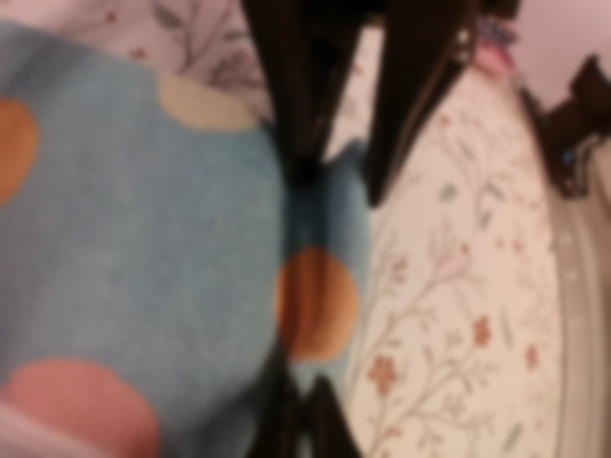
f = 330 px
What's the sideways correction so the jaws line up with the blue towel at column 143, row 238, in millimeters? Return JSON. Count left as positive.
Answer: {"left_mm": 46}
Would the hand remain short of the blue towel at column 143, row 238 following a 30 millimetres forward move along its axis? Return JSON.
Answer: {"answer": false}
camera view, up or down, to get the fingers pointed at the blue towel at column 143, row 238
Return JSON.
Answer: {"answer": "up"}
